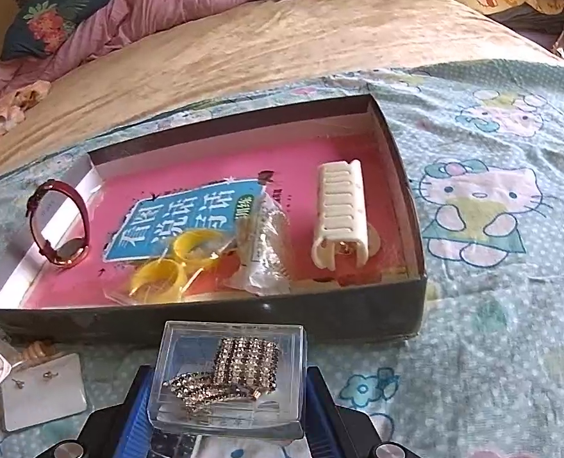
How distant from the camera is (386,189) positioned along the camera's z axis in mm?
277

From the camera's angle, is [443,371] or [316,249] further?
[316,249]

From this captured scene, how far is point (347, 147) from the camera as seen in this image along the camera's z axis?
334 millimetres

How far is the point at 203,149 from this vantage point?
37.2 centimetres

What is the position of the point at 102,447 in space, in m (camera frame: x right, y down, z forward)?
(-0.039, 0.048, 0.070)

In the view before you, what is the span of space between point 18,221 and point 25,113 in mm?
841

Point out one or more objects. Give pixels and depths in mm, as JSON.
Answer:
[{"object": "cartoon cat blanket", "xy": [520, 257], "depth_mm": 201}, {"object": "big bed", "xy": [296, 39], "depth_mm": 710}]

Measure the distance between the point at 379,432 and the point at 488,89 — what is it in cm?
39.7

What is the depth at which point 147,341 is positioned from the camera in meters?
0.207

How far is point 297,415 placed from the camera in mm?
99

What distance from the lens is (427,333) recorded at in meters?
0.185

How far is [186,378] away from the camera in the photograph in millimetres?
102

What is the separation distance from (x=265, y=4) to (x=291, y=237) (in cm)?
124.5

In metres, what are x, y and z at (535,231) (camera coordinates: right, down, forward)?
(0.162, -0.004, 0.214)

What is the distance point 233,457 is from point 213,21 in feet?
4.256

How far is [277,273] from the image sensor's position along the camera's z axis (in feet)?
0.692

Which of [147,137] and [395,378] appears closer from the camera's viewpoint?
[395,378]

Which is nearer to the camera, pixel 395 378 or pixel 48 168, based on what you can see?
pixel 395 378
